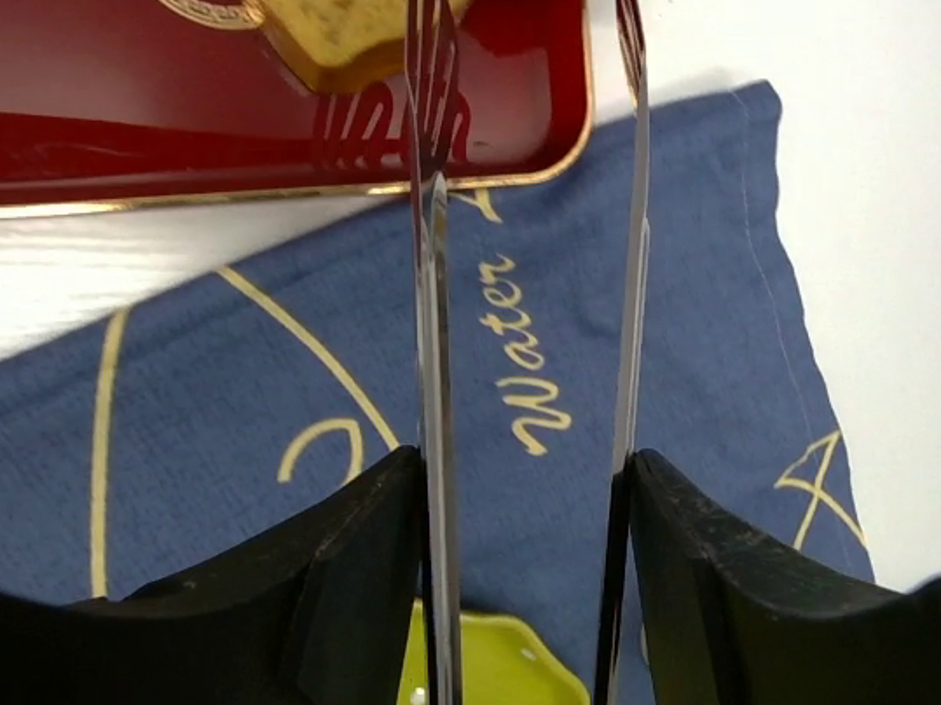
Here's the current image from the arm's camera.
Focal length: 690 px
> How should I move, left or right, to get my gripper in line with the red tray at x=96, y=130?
That's left.
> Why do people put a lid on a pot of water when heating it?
A lid traps heat and steam, so the water boils faster.
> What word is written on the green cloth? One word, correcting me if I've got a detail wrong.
Blue
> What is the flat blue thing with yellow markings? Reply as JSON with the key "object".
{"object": "cloth"}
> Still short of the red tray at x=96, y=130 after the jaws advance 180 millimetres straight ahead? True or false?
false
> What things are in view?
A red tray with a gold rim holding a yellow object, a blue cloth with yellow writing, a yellow-green item, a white surface, and two forks held in black gripper fingers.
